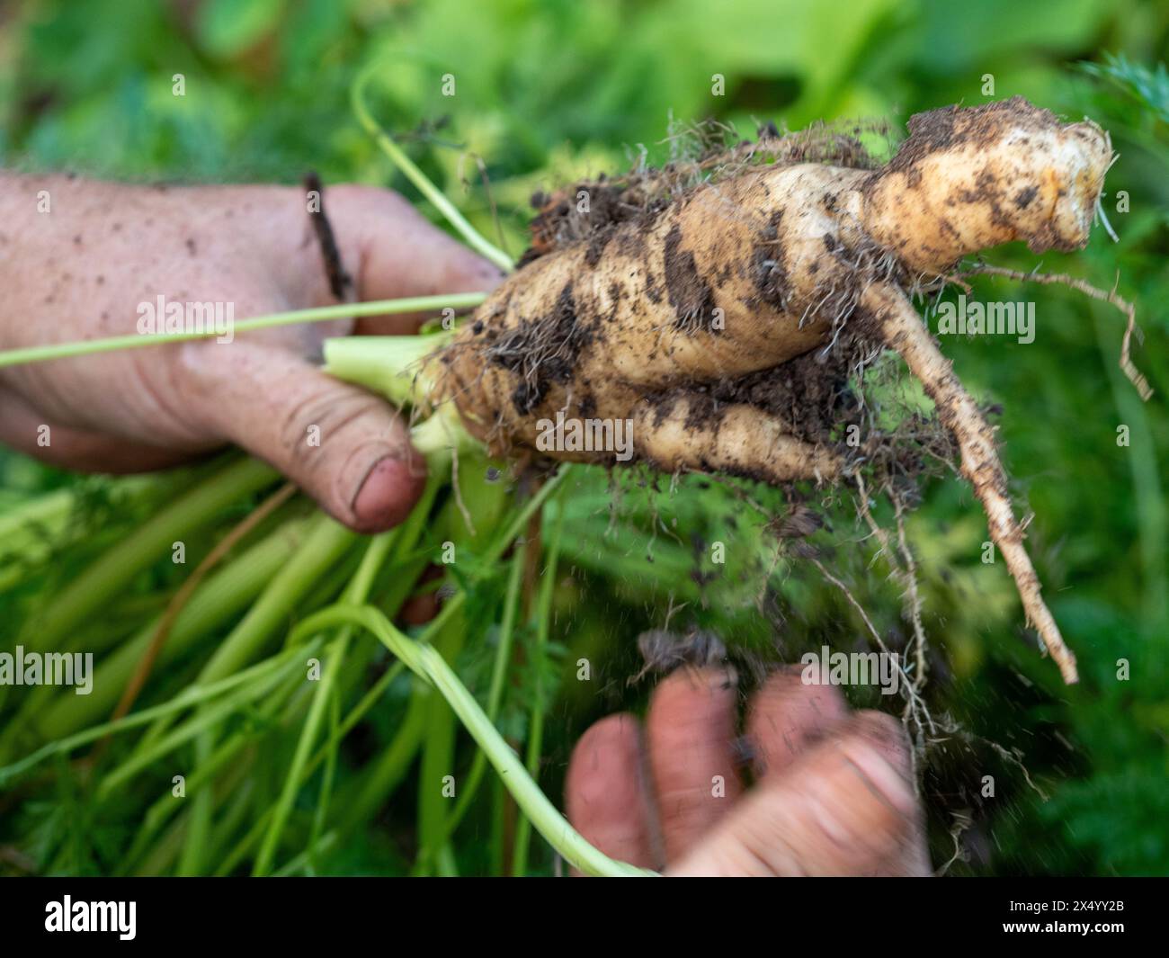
1. Can you estimate how far the forked root at pixel (970, 448) is from the pale yellow root vegetable at pixel (768, 299)?
a. 3.9 centimetres
b. 6.1 centimetres
b
2. What's the span of the forked root at pixel (970, 448) along its longest direction?
a. 10.1 centimetres
b. 4.9 centimetres
a
